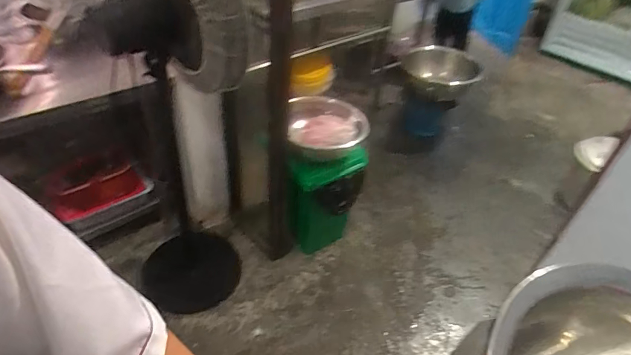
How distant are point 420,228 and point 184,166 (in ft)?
3.549

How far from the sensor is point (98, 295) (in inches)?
10.43

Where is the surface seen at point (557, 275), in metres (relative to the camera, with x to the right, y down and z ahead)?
(0.222, 0.090, 0.379)

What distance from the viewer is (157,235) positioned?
166.8cm

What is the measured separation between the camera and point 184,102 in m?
1.296

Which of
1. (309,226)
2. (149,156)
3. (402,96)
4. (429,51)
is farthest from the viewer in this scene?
(402,96)

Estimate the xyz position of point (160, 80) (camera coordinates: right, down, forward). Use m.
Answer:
(-0.462, -0.289, 1.231)

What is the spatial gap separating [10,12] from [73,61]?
429mm

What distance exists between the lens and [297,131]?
1469 millimetres

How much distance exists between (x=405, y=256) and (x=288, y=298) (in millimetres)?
535

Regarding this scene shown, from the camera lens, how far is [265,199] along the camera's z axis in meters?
1.795

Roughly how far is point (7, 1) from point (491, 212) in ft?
7.261

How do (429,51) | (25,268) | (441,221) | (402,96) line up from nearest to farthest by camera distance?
(25,268) → (441,221) → (429,51) → (402,96)

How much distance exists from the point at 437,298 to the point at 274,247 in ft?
2.416

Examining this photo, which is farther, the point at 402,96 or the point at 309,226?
the point at 402,96

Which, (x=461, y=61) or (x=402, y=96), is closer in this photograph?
(x=461, y=61)

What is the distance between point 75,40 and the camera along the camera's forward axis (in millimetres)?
1326

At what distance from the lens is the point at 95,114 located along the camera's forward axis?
1.413 meters

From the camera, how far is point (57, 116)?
4.664 feet

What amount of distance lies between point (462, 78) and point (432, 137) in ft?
1.369

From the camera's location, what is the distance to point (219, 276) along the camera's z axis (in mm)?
1690

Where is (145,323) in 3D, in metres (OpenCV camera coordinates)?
(-0.121, 0.103, 0.293)
